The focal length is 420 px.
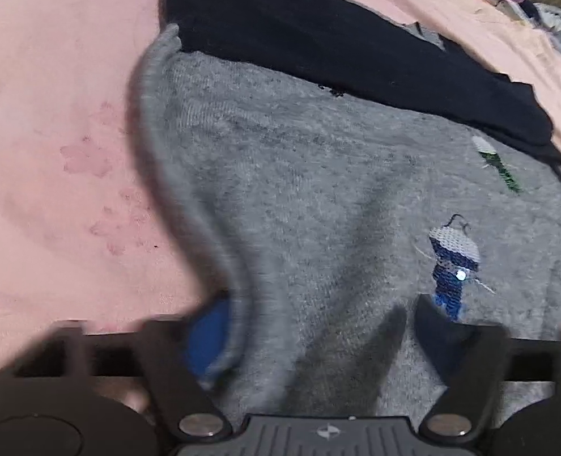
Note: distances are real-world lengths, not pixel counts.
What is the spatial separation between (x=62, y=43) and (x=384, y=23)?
0.292 metres

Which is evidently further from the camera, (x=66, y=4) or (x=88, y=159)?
(x=66, y=4)

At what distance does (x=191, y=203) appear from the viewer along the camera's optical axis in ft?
0.556

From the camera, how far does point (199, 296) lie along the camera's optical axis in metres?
0.154

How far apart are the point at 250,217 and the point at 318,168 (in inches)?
2.18

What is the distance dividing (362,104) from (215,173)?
13.6 centimetres

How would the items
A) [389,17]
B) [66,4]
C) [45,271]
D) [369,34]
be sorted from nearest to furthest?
1. [45,271]
2. [66,4]
3. [369,34]
4. [389,17]

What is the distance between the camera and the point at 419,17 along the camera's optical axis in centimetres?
47.9

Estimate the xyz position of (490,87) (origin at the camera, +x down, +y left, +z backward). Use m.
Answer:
(-0.148, -0.220, -0.387)

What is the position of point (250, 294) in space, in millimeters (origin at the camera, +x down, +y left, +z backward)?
(23, 11, -148)

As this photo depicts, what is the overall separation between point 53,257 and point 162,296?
43mm

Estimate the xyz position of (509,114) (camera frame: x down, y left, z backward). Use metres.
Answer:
(-0.114, -0.232, -0.371)

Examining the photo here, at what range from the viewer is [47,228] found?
0.141 metres

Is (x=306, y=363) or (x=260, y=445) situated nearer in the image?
(x=260, y=445)

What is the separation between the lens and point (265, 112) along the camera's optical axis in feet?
0.738

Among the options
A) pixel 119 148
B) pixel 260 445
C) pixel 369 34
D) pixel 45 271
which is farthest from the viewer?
pixel 369 34

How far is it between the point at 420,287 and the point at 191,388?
140 mm

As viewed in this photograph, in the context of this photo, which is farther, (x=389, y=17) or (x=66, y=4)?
(x=389, y=17)

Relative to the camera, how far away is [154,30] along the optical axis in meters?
0.235

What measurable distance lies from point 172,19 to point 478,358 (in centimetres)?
25.0

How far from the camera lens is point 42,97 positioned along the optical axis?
0.564ft

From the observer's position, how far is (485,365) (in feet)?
0.247

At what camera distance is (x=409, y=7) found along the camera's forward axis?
1.569 feet
